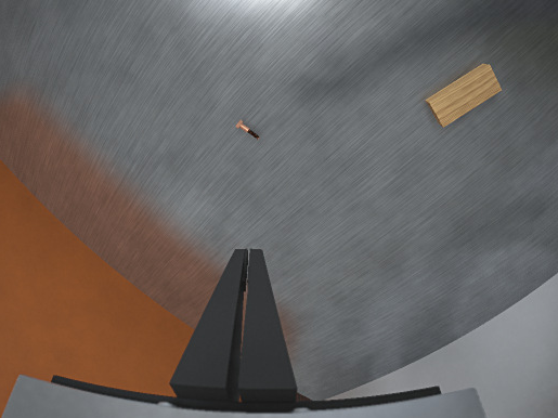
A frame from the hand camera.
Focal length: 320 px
The surface at (213, 178) lies at a distance from the block located at (464, 94) of about 32cm.
The estimated distance from the bolt located at (246, 129) to the surface at (530, 186) is 38cm.
From where the picture was taken, the bolt located at (246, 129) is about 36cm away.
The block located at (464, 94) sits 29cm from the camera.
